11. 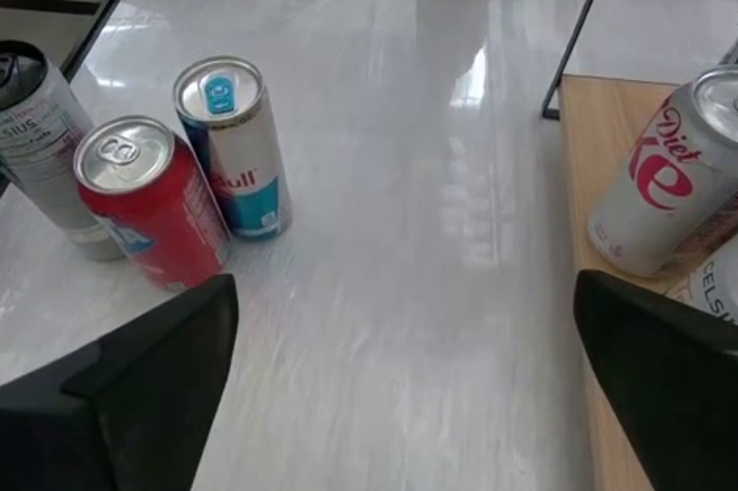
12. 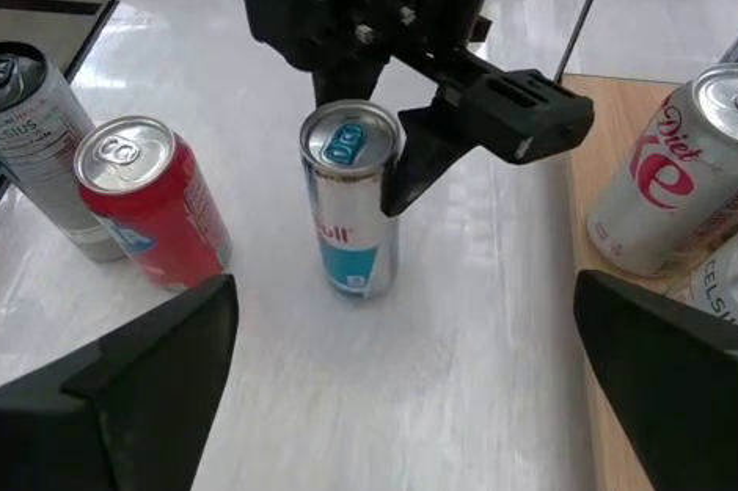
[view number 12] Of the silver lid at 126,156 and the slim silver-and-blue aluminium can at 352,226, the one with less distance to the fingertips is the slim silver-and-blue aluminium can.
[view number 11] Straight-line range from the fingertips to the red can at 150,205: 0.199m.
